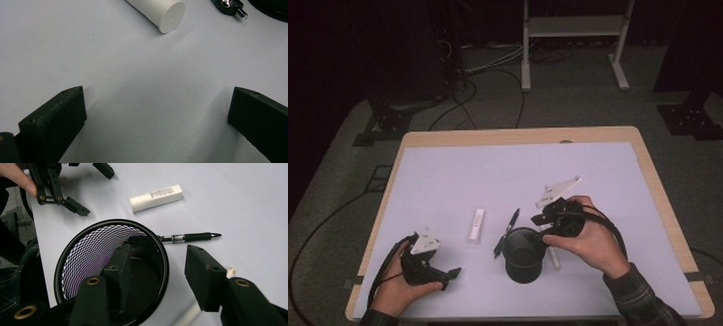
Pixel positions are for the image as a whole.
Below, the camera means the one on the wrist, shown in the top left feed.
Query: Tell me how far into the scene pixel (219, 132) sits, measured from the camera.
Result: Its depth is about 93 millimeters.
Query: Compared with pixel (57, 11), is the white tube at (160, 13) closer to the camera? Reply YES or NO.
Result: YES
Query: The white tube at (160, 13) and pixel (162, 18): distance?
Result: Estimated: 4 millimeters.
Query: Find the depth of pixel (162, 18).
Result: About 111 millimeters from the camera.
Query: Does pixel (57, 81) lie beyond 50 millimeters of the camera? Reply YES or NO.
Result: YES
